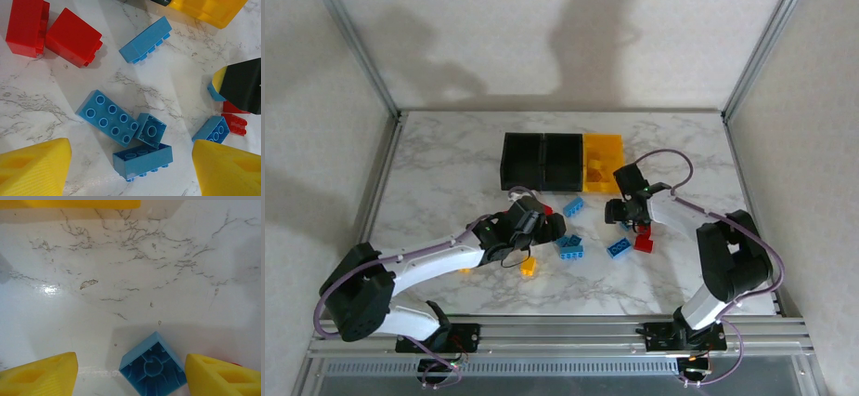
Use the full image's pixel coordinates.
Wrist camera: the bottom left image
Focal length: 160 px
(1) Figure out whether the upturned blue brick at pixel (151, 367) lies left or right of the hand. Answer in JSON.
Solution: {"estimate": "right"}
